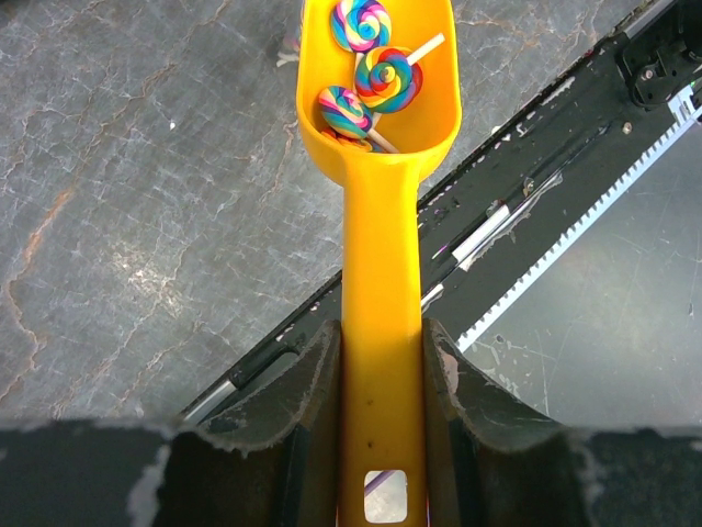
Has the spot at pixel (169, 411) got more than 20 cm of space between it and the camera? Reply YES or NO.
YES
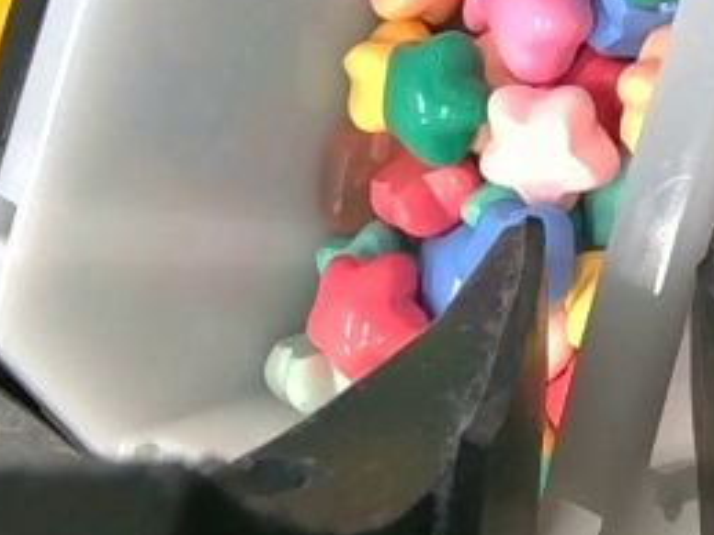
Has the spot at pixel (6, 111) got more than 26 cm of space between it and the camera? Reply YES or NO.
NO
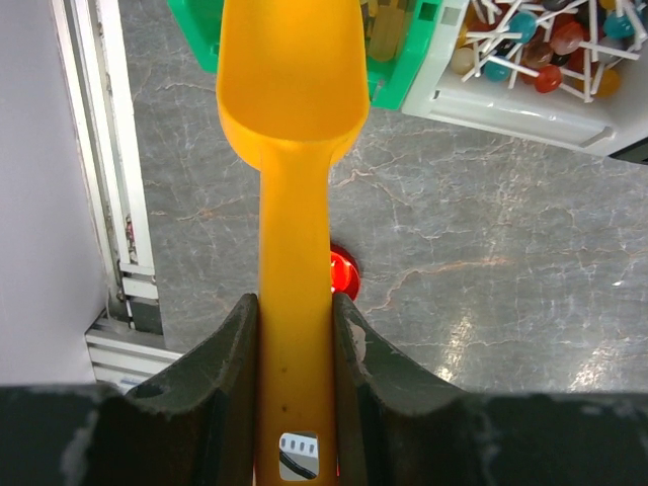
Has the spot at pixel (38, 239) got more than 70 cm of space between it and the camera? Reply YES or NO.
NO
